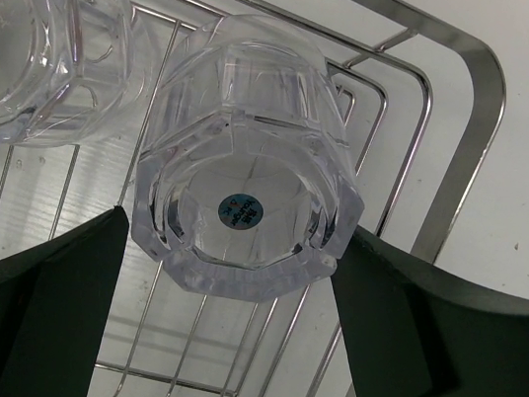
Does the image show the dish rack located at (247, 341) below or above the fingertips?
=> below
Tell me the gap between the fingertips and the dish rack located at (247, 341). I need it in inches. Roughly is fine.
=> 6 in
